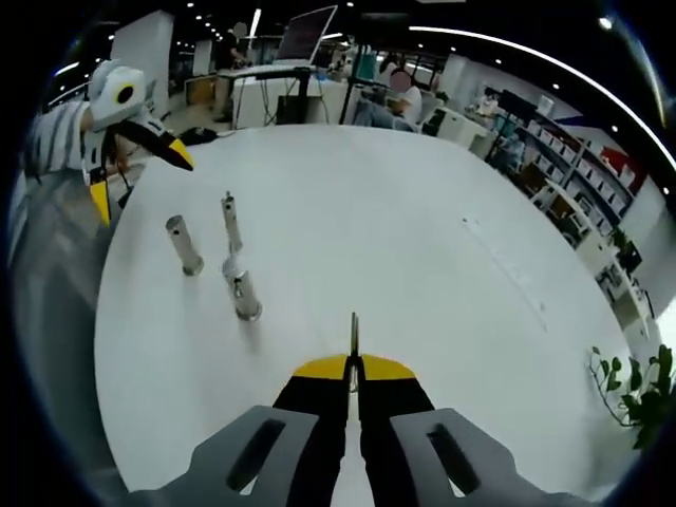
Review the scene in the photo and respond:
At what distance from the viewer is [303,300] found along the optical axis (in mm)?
206

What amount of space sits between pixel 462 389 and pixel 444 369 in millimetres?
30

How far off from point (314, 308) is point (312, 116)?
2.109 meters

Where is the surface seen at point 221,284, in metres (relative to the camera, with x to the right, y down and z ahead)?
(-0.126, 0.026, 0.195)

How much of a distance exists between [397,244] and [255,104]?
199.3 centimetres

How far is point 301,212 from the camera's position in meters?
0.289

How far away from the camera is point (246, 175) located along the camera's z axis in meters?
0.326

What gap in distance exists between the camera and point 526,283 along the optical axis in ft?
0.983

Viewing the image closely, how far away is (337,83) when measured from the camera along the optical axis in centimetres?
153.6

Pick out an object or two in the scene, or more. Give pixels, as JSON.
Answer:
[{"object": "cotter pin", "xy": [355, 334]}]

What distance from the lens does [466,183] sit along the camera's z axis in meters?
0.517

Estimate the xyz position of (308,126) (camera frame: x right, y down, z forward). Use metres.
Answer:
(-0.114, -0.377, 0.554)

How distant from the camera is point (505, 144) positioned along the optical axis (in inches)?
108.49

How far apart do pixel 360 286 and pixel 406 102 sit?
2.168 m

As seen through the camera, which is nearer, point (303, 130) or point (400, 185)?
point (400, 185)

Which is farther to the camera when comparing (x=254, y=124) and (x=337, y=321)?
(x=254, y=124)

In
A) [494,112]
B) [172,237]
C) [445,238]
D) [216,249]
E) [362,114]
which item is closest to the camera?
[172,237]

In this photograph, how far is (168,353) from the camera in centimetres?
13.5
